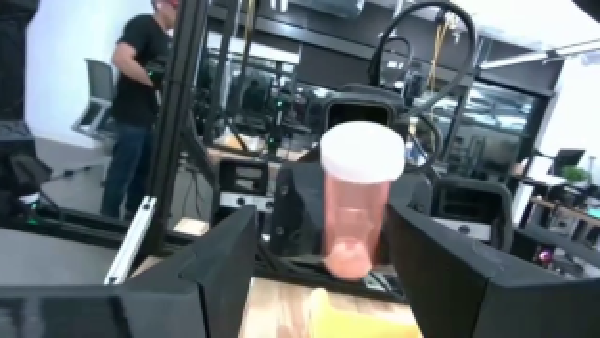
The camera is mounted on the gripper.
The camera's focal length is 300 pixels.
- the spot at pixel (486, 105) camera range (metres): 4.47
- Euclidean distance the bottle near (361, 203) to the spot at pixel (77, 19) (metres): 4.23
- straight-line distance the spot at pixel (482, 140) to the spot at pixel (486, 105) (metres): 0.51
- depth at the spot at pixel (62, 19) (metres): 3.22
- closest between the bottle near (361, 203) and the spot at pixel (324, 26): bottle near (361, 203)
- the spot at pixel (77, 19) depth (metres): 3.23
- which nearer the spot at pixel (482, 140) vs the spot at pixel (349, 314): spot at pixel (349, 314)
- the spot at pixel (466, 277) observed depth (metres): 0.06
